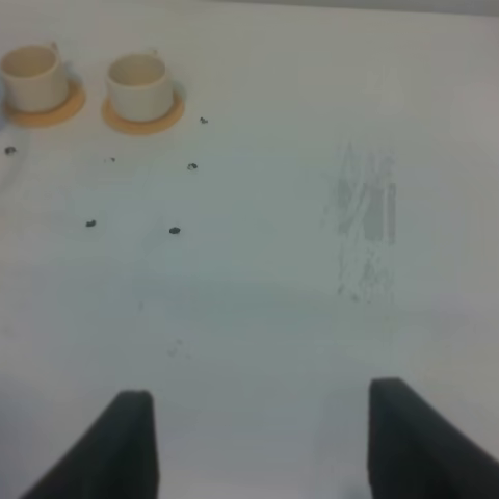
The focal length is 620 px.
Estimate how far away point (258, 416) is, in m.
0.374
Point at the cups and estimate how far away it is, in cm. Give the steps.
Location: (32, 76)
Opposite edges: (29, 46), (40, 113)
Size in the image = √((40 - 29)² + (113 - 46)²) = 68 px
Real size ≈ 6.0 cm
Depth = focal length · real size / size in the image = 620 · 6.0 / 68 = 54.7 cm
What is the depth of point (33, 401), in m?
0.385
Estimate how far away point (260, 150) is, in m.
0.532
